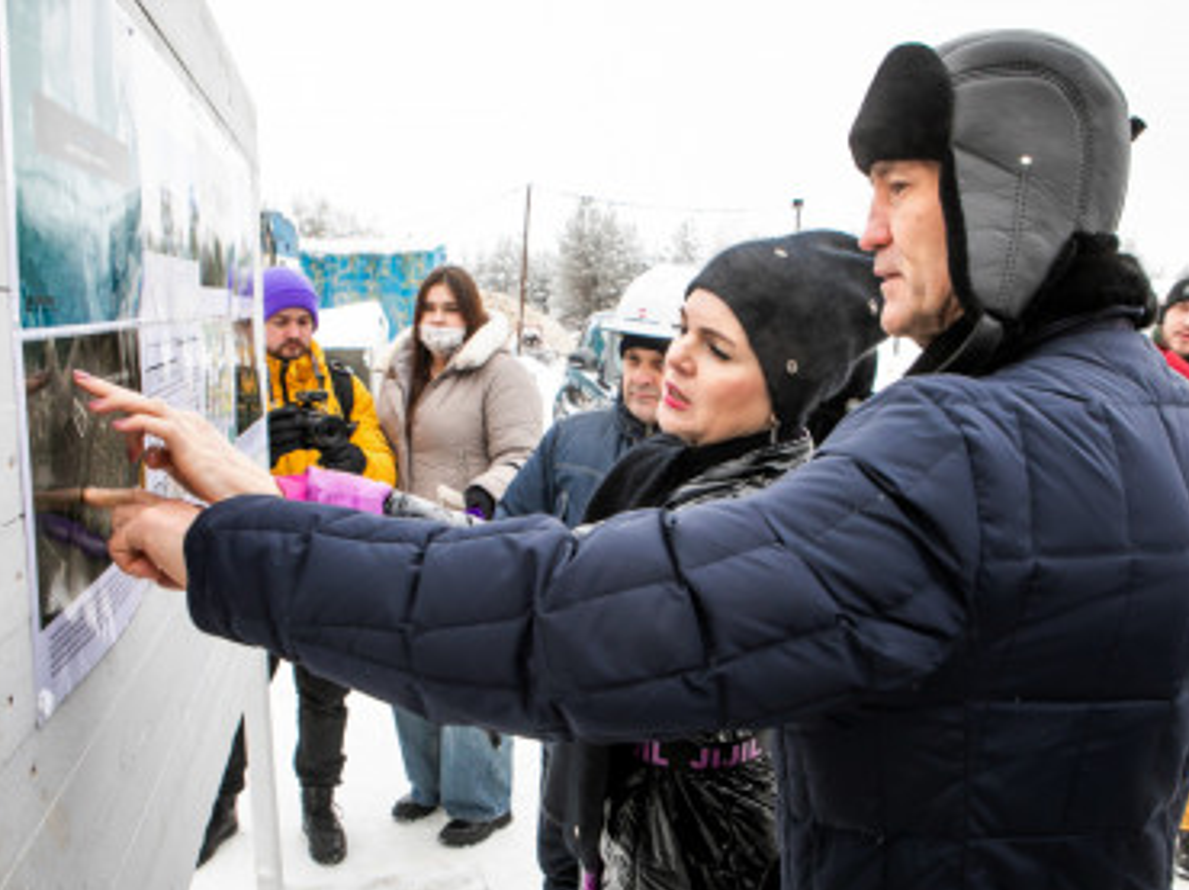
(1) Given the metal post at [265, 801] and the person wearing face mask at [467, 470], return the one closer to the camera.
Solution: Looks like the metal post.
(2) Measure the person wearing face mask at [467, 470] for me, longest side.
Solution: around 1.60 metres
